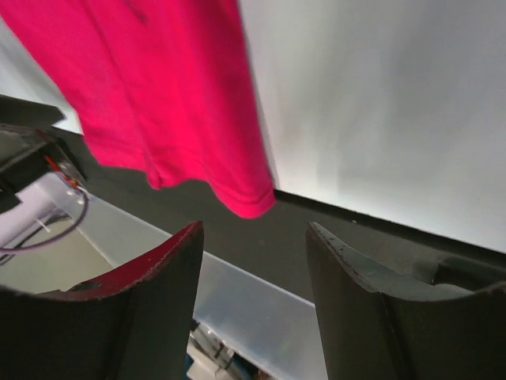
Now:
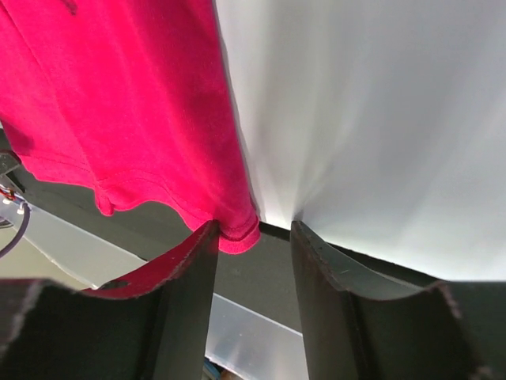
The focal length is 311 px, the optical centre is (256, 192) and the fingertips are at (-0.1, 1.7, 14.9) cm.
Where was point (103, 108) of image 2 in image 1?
[155, 94]
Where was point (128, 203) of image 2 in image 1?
[174, 178]
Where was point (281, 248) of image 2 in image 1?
[299, 216]
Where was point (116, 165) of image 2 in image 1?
[165, 144]
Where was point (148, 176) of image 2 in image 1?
[189, 154]
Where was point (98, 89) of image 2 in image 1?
[155, 79]
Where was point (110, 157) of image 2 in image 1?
[161, 137]
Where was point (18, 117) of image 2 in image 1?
[92, 110]
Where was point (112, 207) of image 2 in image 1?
[161, 181]
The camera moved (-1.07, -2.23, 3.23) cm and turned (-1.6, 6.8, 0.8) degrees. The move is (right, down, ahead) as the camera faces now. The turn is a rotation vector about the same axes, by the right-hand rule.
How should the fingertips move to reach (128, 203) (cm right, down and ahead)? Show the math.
In image 1: (174, 178)
Lens distortion: small
Without the rotation = (174, 178) rotated by (1.6, -6.8, -0.8) degrees = (133, 170)
Disparity in y = 170 - 203 = -33 px
Pixels from centre = 170 - 192 = -22 px
Depth = (focal length * move down - pixels from centre * move ahead) / disparity = (311 * (-2.23) - (-22) * 3.23) / (-33) = (-693.53 - (-71.06)) / (-33) = -622.47 / (-33) = 18.9 cm
Right of the camera = (x - centre x) * depth / focal length = (128 - 256) * 18.9 / 311 = -7.8 cm
Down from the camera = (y - centre y) * depth / focal length = (203 - 192) * 18.9 / 311 = 0.7 cm
Offset = (right, down, depth) - fingertips = (-7.8, 0.7, 18.9) - (-0.1, 1.7, 14.9) = (-7.7, -1.0, 4.0) cm
If I closed now, would that point be between the fingertips? no
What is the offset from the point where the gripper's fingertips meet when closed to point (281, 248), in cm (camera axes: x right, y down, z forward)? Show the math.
In image 1: (299, 216)
Lens distortion: small
Without the rotation = (299, 216) rotated by (1.6, -6.8, -0.8) degrees = (262, 207)
Disparity in y = 207 - 248 = -41 px
Pixels from centre = 207 - 192 = 15 px
Depth = (focal length * move down - pixels from centre * move ahead) / disparity = (311 * (-2.23) - 15 * 3.23) / (-41) = (-693.53 - 48.45) / (-41) = -741.98 / (-41) = 18.1 cm
Right of the camera = (x - centre x) * depth / focal length = (281 - 256) * 18.1 / 311 = 1.5 cm
Down from the camera = (y - centre y) * depth / focal length = (248 - 192) * 18.1 / 311 = 3.3 cm
Offset = (right, down, depth) - fingertips = (1.5, 3.3, 18.1) - (-0.1, 1.7, 14.9) = (1.6, 1.6, 3.2) cm
If I closed now, would that point be between the fingertips? no
